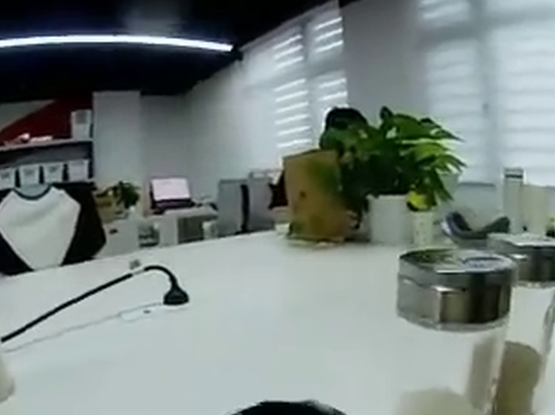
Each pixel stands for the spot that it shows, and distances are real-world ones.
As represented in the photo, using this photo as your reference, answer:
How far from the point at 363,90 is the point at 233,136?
6.478ft

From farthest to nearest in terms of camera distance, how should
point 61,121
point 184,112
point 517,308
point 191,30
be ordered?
point 184,112 → point 61,121 → point 191,30 → point 517,308

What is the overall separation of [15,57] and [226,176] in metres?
3.122

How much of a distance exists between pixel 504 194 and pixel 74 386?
114.4cm

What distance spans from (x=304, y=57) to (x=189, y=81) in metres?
2.280

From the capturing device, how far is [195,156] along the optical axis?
5.281 meters

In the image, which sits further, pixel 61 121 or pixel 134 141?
pixel 134 141

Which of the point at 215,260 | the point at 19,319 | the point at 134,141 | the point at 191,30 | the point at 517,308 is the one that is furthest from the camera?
the point at 134,141

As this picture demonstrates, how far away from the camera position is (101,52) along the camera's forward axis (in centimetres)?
421.3

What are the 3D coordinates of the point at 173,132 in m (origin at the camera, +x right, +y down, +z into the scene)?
(-1.468, -1.108, 5.318)

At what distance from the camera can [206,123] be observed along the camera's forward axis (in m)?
5.037

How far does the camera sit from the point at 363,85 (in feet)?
9.751

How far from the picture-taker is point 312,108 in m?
3.513

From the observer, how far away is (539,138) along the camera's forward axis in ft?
6.306

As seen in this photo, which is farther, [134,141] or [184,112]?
[184,112]

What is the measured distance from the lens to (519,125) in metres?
2.020

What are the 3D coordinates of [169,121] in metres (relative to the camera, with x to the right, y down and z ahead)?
(-1.522, -1.273, 5.304)

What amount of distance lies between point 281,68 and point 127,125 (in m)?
2.351

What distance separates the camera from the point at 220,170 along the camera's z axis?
15.687ft

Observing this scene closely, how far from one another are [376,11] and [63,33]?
116.76 inches

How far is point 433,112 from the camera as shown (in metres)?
2.510

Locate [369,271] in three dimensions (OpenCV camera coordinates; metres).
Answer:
(0.163, 0.111, 0.664)

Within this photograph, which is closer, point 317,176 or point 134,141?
point 317,176
